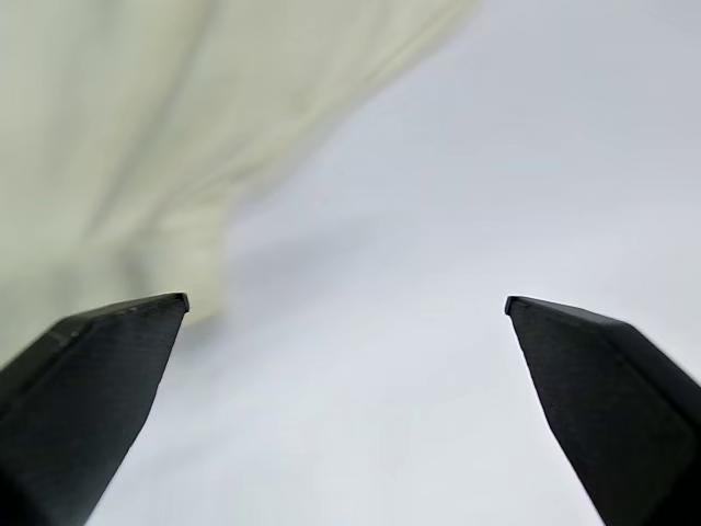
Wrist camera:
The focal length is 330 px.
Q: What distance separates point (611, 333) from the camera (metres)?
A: 0.06 metres
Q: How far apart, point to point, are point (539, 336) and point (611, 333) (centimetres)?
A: 2 centimetres
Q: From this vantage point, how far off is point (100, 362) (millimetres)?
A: 66 millimetres
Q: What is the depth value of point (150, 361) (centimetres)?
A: 8 centimetres
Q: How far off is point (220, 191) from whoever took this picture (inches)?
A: 7 inches
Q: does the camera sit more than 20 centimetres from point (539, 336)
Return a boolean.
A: False
